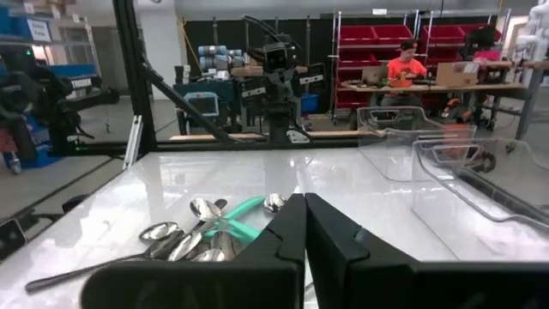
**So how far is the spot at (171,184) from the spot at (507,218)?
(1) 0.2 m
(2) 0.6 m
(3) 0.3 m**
(2)

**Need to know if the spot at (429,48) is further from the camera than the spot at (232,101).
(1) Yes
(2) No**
(1)

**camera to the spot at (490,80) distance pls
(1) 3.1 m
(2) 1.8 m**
(1)

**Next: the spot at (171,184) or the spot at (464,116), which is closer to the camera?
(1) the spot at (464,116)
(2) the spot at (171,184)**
(2)

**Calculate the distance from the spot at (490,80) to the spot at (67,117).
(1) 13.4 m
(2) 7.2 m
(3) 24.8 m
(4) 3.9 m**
(4)

